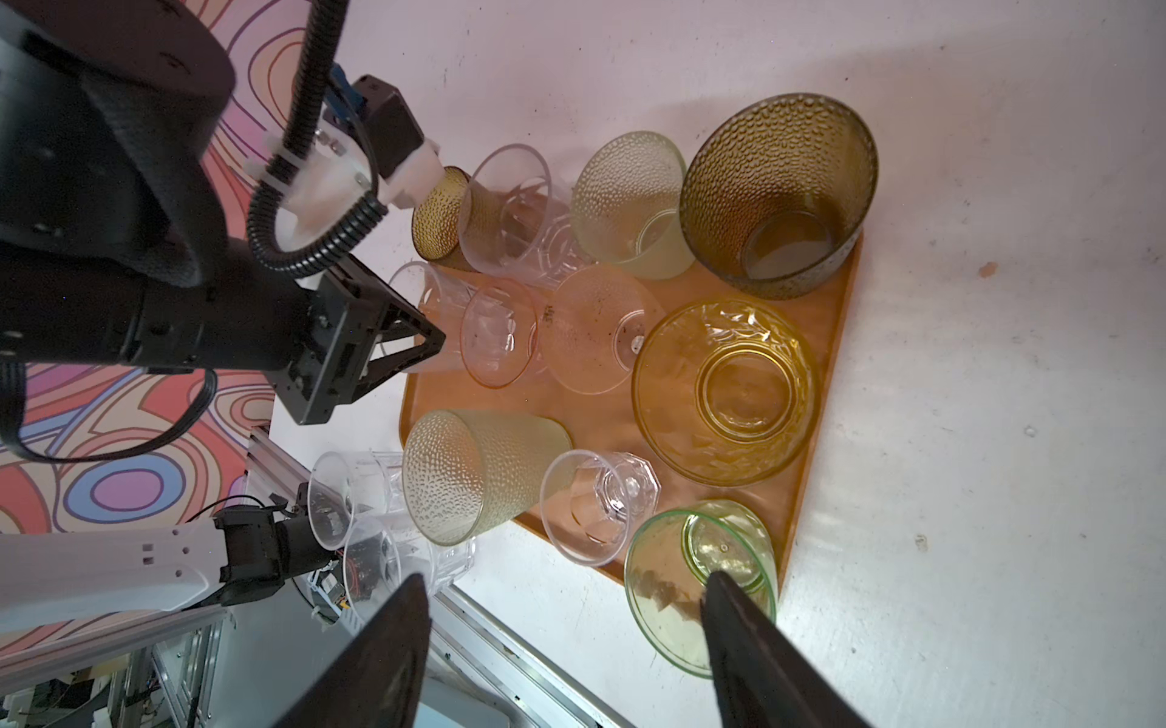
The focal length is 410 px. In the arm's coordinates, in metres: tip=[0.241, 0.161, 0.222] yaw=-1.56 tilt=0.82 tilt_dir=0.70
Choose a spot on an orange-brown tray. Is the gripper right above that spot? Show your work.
Orange-brown tray: pixel (597, 418)
Where the gripper would land: (711, 497)
Error right in the image ~ -0.101 m
Error up in the image ~ 0.040 m
Image right, in the arm's axes = (cos(yaw), sin(yaw)) = (cos(-1.56), sin(-1.56)) = (0.011, -1.000)
Image up, in the arm's axes = (-sin(yaw), cos(yaw)) = (1.000, 0.011)
Move = error right * image right + error up * image up = -0.101 * (0.011, -1.000) + 0.040 * (1.000, 0.011) = (0.039, 0.101) m
Target = tip + move = (0.241, 0.161) + (0.039, 0.101) = (0.280, 0.262) m
Length of the move = sqrt(0.039**2 + 0.101**2) = 0.108 m
Lined up (within 0.02 m)? 0.108 >= 0.02, so no
